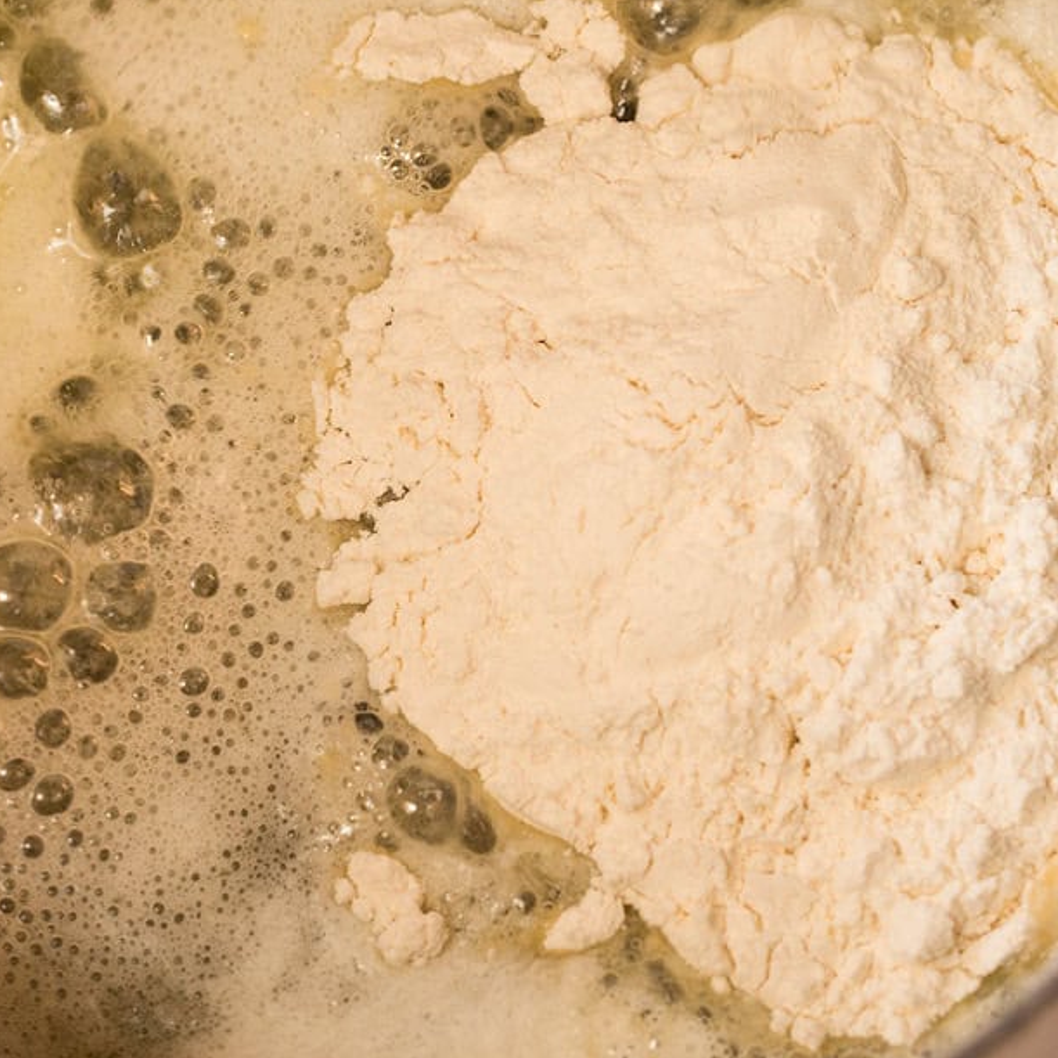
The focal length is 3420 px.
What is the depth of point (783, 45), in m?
0.348
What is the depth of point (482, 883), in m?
0.334
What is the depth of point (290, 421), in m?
0.348
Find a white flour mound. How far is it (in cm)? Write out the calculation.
Location: (771, 503)
Edges: (686, 66), (873, 1032)
Apparent size = √((873 − 686)² + (1032 − 66)²) = 984 px
Real size ≈ 9.4 cm
Depth = focal length × real size ÷ apparent size = 3420 × 9.4 ÷ 984 = 32.7 cm
